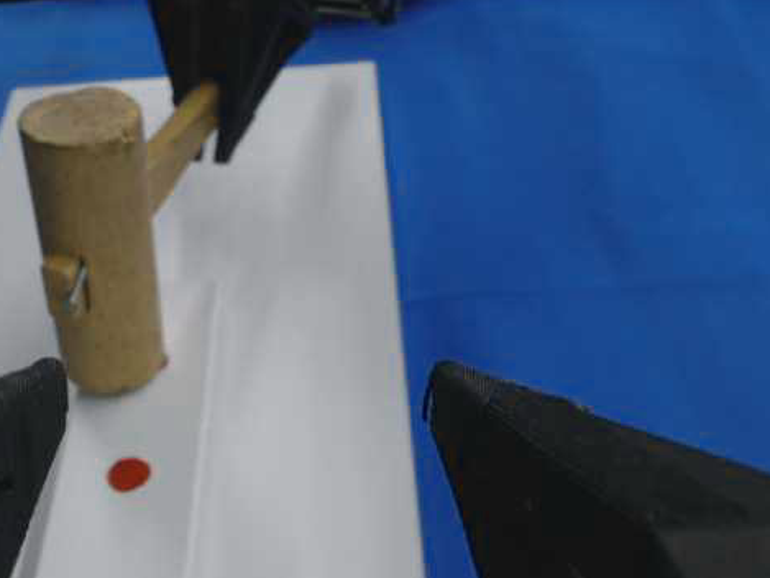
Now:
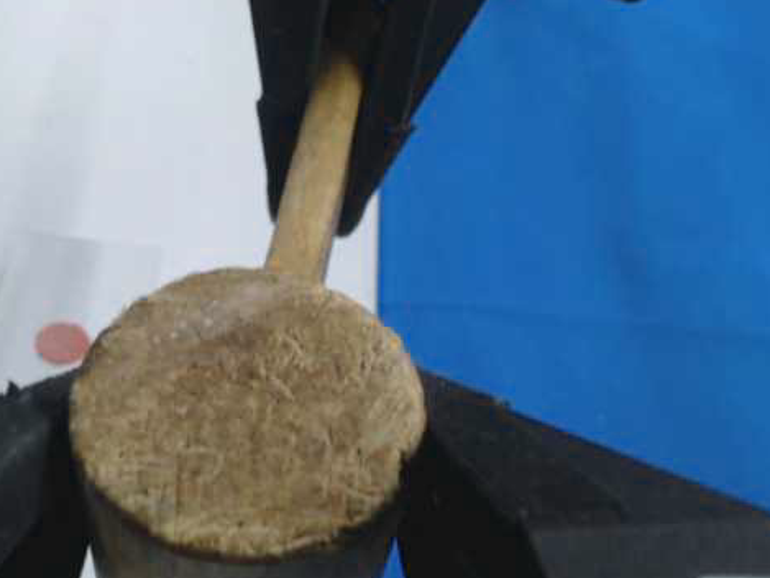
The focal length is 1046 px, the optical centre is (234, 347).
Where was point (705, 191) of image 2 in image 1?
[687, 156]
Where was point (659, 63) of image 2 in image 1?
[631, 63]
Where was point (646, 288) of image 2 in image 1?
[645, 240]
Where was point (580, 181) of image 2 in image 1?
[574, 167]
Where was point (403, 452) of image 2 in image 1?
moved
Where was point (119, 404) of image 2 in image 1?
moved
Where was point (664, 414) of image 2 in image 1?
[675, 336]
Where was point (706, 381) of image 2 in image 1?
[710, 304]
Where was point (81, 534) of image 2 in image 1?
on the gripper
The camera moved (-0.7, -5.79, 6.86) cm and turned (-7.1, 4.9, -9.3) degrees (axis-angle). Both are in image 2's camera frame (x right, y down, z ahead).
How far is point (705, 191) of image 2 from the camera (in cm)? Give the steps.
In image 1: (687, 156)
Lens distortion: small
Corrected for the turn = (687, 156) rotated by (7.1, -4.9, 9.3) degrees = (630, 97)
Shift in y = 97 − 191 = -94 px
Pixels from centre = 97 − 347 = -250 px
Depth = (focal length × move down − pixels from centre × move ahead) ÷ shift = (1046 × (-5.79) − (-250) × 6.86) ÷ (-94) = (-6056.34 − (-1715)) ÷ (-94) = -4341.34 ÷ (-94) = 46.2 cm
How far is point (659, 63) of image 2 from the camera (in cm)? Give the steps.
In image 1: (631, 63)
Lens distortion: small
Corrected for the turn = (631, 63) rotated by (7.1, -4.9, 9.3) degrees = (596, -7)
Shift in y = -7 − 63 = -70 px
Pixels from centre = -7 − 347 = -354 px
Depth = (focal length × move down − pixels from centre × move ahead) ÷ shift = (1046 × (-5.79) − (-354) × 6.86) ÷ (-70) = (-6056.34 − (-2428.44)) ÷ (-70) = -3627.9 ÷ (-70) = 51.8 cm
